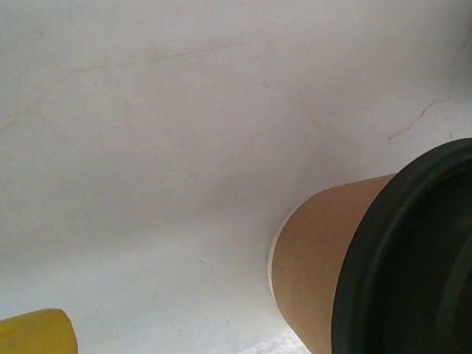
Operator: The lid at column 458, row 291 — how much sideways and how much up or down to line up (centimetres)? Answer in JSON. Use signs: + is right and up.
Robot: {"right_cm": 3.1, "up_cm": 1.3}
